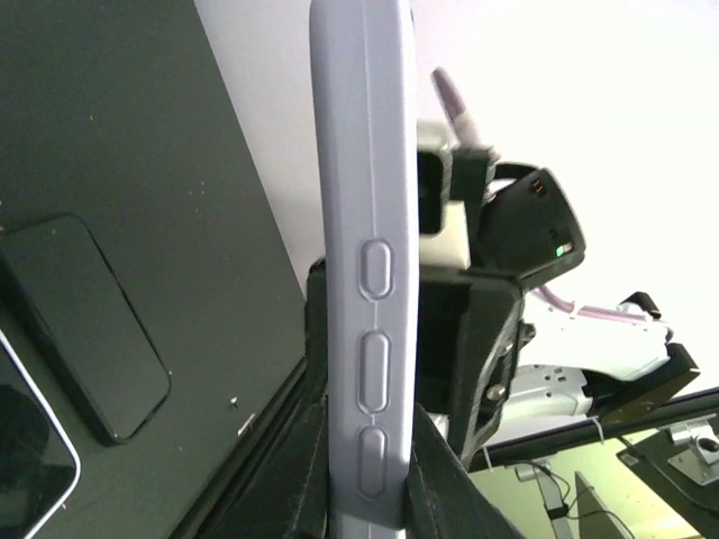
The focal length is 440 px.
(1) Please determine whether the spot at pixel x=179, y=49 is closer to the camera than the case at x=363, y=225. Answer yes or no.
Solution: No
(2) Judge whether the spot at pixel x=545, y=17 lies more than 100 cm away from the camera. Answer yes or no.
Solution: No
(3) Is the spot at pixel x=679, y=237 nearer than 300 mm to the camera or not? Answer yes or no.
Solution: No
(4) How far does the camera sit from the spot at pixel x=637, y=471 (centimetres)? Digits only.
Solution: 80.9
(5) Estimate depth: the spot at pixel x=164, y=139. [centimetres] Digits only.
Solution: 47.4
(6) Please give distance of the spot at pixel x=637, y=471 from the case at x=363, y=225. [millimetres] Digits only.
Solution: 983
